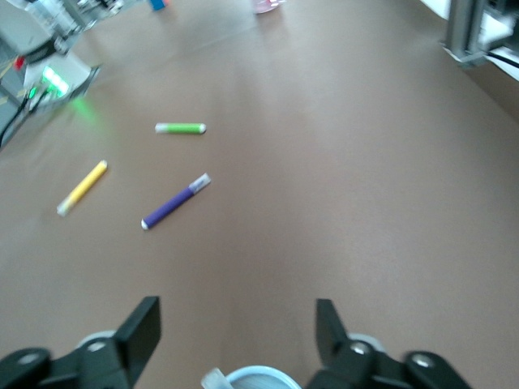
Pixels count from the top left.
Relative to the camera, the purple marker sits at a depth of 52 centimeters.
The side of the gripper that the purple marker is on is the left.
In the camera picture, the jaws need to travel toward the purple marker by going up.
